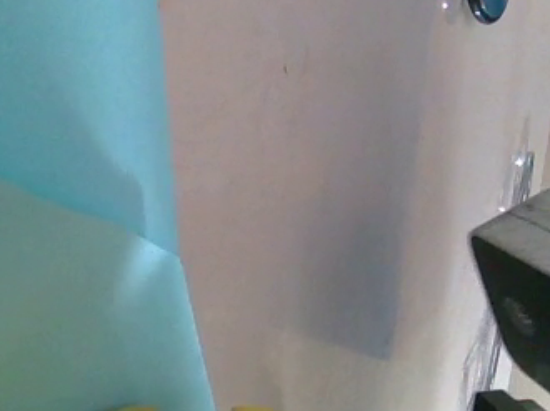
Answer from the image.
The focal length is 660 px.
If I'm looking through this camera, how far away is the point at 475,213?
13 in
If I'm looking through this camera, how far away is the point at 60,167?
3 in
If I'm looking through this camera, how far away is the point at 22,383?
3 in
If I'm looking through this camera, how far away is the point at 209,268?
5 in
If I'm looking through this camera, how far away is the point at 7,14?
3 in
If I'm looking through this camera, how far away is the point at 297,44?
5 in
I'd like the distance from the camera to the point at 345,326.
7 in
